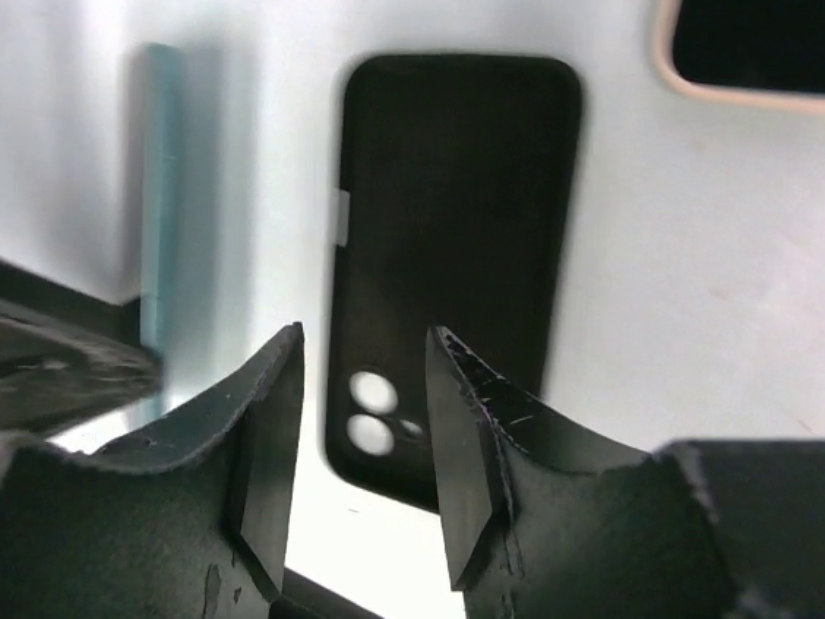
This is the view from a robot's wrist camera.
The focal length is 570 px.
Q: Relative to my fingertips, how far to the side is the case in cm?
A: Right: 3.0 cm.
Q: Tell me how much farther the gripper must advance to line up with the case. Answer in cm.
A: 5.0 cm.
